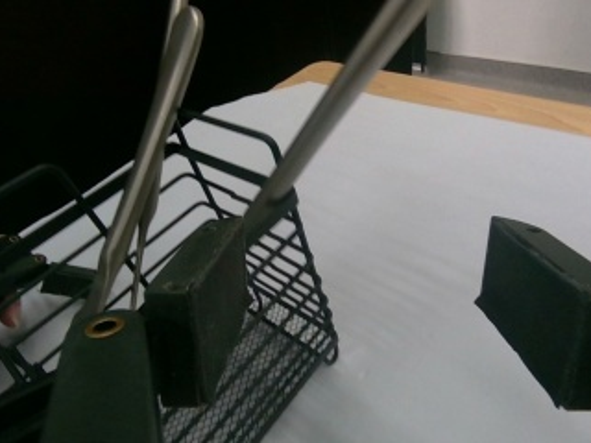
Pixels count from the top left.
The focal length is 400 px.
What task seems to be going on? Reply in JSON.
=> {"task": "handling metal utensils at a wire basket"}
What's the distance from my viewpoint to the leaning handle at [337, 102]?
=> 11.1 centimetres
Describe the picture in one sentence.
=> A gripper is next to a wire basket with long metal handles sticking up from it, on a covered table with a wooden edge.
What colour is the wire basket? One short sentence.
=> The wire basket is black.
